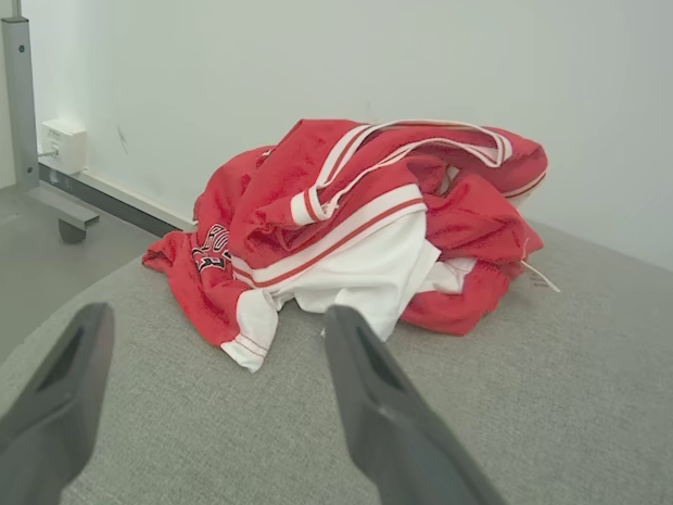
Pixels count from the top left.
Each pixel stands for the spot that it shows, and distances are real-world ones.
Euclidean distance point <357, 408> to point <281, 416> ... 20.0 cm
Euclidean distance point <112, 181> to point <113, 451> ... 86.5 cm
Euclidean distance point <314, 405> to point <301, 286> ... 7.5 cm
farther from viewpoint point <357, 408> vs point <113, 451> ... Point <113, 451>
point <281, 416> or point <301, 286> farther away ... Point <301, 286>
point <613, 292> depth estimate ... 45.5 cm
